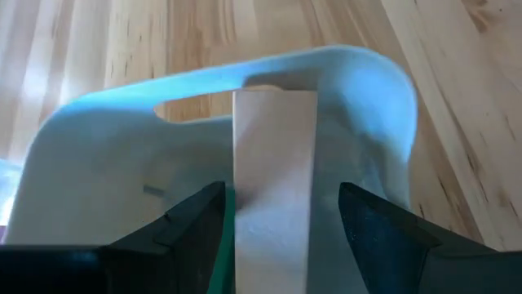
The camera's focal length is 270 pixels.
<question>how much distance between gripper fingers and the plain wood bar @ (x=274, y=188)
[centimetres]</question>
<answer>1.3 centimetres.</answer>
